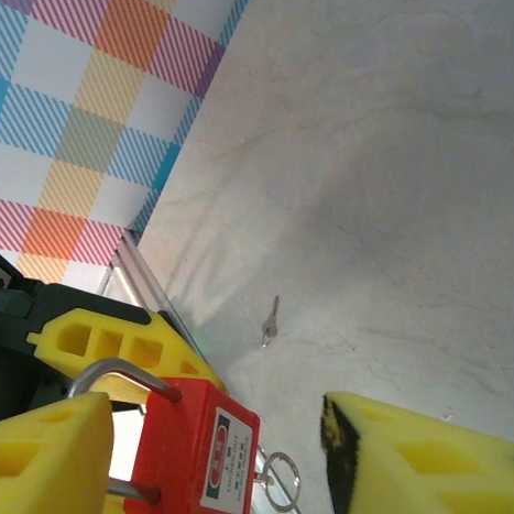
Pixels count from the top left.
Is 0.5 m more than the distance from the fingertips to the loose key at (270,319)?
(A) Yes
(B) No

A

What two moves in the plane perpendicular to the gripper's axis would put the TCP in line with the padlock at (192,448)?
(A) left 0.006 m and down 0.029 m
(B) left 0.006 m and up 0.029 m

A

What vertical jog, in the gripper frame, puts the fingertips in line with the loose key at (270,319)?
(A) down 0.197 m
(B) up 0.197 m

A

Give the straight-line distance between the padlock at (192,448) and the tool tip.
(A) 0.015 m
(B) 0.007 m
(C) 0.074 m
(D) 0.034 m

D

